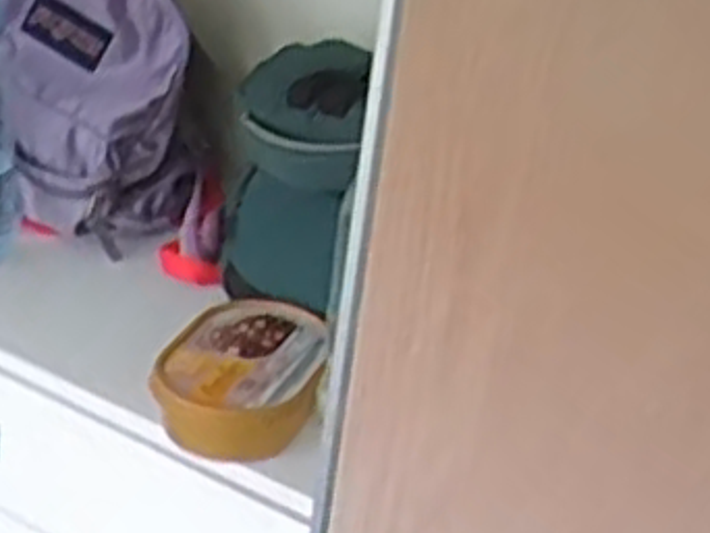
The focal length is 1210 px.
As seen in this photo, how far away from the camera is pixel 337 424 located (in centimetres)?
86.1

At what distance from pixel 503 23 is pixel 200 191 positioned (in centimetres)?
67.5

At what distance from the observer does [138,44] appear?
48.88 inches

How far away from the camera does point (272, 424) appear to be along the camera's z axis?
0.947 m

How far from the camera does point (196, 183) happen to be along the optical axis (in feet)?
4.286

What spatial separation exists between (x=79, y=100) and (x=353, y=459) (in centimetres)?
55.6

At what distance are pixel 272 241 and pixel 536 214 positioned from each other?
18.17 inches

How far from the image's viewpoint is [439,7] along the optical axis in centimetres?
69.2

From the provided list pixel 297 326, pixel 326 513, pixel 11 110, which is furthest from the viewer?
pixel 11 110

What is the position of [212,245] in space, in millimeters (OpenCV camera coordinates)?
(-149, -22, 1272)

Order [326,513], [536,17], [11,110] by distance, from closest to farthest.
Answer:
[536,17] → [326,513] → [11,110]

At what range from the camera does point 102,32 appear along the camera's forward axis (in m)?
1.224

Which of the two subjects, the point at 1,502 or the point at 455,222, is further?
the point at 1,502

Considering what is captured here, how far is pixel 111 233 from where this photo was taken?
1236 millimetres

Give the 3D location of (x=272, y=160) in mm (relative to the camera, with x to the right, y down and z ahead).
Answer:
(-73, -95, 1079)

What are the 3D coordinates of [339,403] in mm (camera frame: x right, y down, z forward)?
(-11, 96, 852)

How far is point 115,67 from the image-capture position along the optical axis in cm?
124.8

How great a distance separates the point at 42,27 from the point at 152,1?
11.8 centimetres

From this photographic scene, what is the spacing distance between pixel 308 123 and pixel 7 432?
1.285 ft

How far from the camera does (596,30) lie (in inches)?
25.13

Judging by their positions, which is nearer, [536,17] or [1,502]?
[536,17]

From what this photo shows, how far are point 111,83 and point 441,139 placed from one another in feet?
1.994
